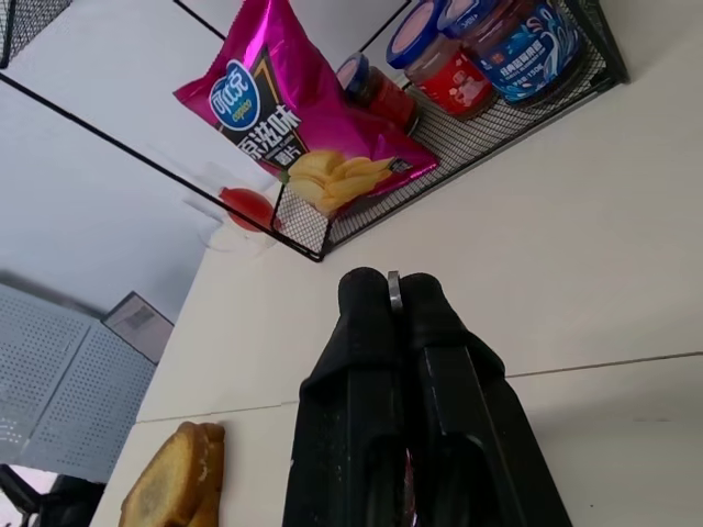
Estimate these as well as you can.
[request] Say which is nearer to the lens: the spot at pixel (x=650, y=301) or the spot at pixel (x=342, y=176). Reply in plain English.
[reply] The spot at pixel (x=650, y=301), I think.
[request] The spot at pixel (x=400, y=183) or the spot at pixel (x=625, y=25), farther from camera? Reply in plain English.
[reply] The spot at pixel (x=400, y=183) is further away.
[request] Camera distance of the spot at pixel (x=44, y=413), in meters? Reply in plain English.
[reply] I'd estimate 1.322 meters.
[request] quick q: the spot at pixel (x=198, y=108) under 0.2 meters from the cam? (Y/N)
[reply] N
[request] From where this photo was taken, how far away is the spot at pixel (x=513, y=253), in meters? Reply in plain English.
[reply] I'd estimate 0.249 meters.
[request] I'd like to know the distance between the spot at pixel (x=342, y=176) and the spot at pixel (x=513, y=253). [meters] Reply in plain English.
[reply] Best guess: 0.163 meters.
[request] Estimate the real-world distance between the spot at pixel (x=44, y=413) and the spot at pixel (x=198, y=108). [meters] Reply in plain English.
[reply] It's about 1.395 meters.
